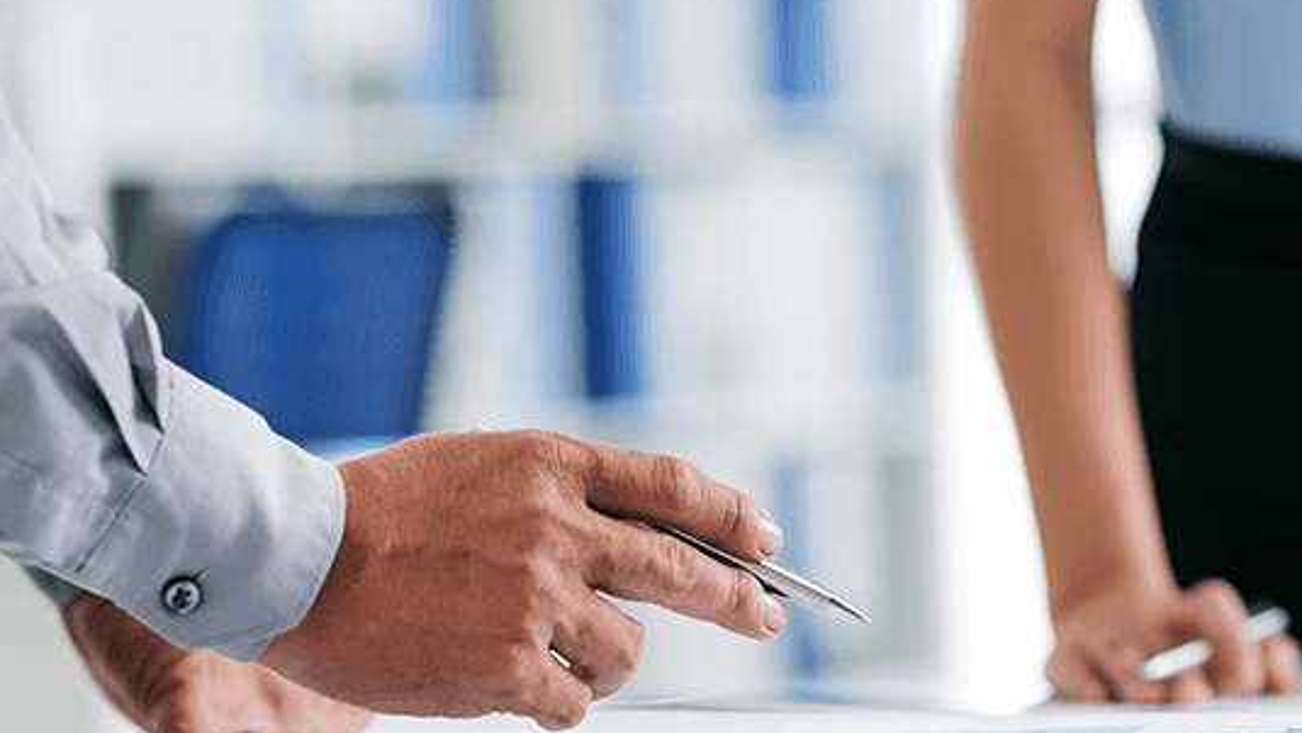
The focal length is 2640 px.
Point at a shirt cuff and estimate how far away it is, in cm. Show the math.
Location: (220, 527)
Edges: (193, 646), (247, 407)
Size in pixels = √((247 − 193)² + (646 − 407)²) = 245 px
Physical size ≈ 9.0 cm
Distance = focal length × physical size / size in pixels = 2640 × 9.0 / 245 = 97.0 cm
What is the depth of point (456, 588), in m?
0.97
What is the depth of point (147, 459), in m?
0.96
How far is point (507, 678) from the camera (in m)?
0.97
